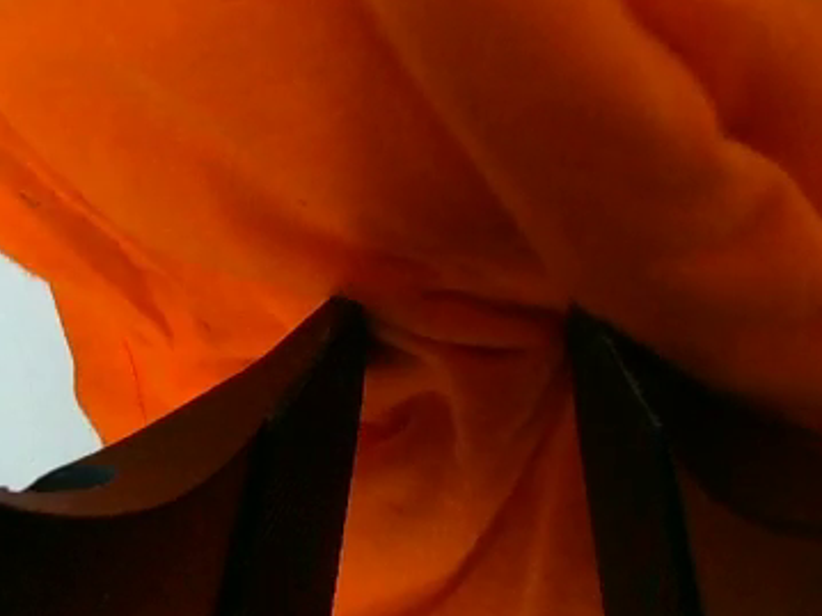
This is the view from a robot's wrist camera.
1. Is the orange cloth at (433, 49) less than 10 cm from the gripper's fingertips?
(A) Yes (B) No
(A)
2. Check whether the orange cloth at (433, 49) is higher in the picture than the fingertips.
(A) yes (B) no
(A)
